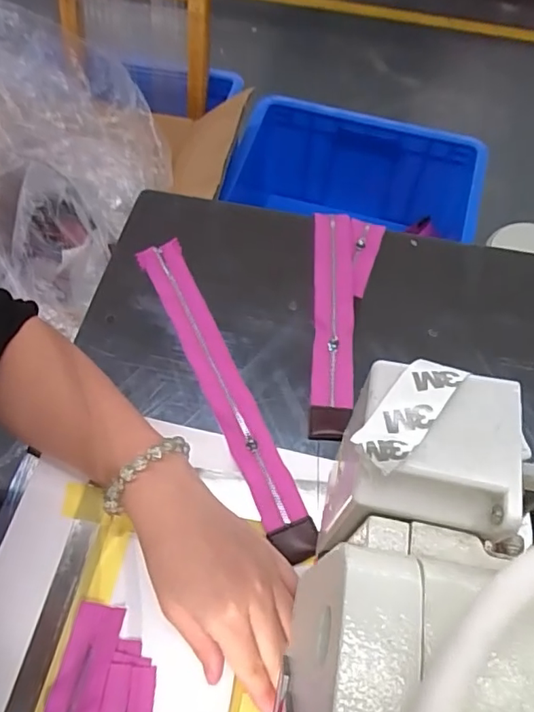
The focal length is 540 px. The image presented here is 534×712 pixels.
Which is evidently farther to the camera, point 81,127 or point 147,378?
point 81,127

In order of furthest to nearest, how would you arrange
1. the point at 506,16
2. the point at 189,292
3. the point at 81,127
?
the point at 506,16
the point at 81,127
the point at 189,292

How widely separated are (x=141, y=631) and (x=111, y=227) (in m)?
0.504

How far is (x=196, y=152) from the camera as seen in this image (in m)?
0.852

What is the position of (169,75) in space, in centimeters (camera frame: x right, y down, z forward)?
(-16.0, -46.2, 88.7)

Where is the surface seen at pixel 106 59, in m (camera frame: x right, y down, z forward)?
(-0.251, -0.463, 0.842)

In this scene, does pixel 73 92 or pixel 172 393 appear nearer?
pixel 172 393

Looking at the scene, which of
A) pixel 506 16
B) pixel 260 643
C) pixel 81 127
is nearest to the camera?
pixel 260 643

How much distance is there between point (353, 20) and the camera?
202.6 centimetres

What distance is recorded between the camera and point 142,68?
0.898 metres

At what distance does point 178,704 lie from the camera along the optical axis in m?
0.332

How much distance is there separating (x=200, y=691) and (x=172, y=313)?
0.913 ft

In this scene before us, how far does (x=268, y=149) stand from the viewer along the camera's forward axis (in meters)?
0.910

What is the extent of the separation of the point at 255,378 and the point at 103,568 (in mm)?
177

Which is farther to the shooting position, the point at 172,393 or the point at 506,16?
the point at 506,16

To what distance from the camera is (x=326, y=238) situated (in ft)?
1.634

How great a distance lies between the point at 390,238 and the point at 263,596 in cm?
33.6

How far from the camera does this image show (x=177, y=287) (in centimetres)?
48.0

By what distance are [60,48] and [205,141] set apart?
25.3 cm

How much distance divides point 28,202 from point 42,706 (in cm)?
54.3

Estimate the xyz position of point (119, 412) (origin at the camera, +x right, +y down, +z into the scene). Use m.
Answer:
(-0.102, 0.039, 0.374)

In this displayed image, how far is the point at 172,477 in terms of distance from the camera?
1.099ft

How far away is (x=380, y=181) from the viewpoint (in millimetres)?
914
